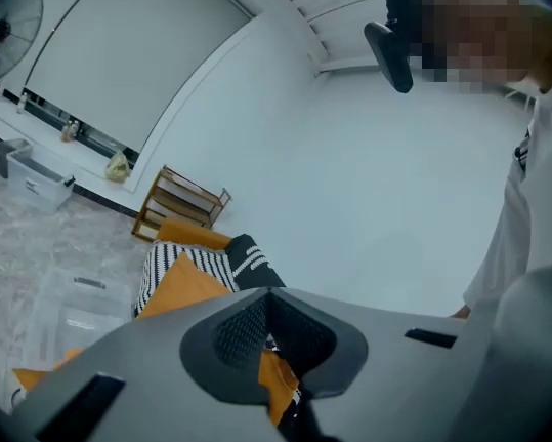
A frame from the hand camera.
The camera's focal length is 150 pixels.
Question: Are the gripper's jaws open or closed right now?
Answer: The gripper is open, with a gap between its two dark jaws.

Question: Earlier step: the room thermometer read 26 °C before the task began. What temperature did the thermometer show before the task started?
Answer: 26 °C

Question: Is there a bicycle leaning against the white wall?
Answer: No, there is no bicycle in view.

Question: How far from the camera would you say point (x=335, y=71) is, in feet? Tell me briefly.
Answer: Maybe 5 ft.

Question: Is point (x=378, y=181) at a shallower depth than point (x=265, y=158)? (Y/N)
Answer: Y

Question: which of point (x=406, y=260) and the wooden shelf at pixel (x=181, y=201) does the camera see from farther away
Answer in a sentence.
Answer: The wooden shelf at pixel (x=181, y=201) sits farther back.

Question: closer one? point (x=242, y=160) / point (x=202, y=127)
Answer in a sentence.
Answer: Point (x=202, y=127) is nearer.

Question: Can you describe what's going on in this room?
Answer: The wide, tilted view shows a room with white walls and a grey patterned floor, with a gripper in the foreground. Orange and black-and-white striped fabric items sit near a small wooden rack, and clear plastic bins rest on the floor. A person in light clothing stands at the right, with part of the image pixelated, and a fan is partly visible at the upper left.

